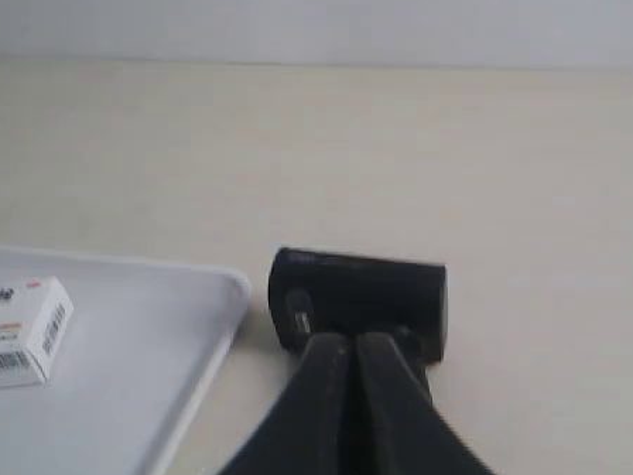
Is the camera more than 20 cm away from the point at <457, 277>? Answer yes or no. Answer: Yes.
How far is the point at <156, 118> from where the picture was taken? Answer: 64.8 cm.
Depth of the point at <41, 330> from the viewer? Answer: 41.5 cm.
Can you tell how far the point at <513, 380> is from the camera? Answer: 37.7 cm.
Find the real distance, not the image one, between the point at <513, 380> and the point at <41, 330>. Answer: 26.7 cm.
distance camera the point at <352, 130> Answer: 58.8 cm.
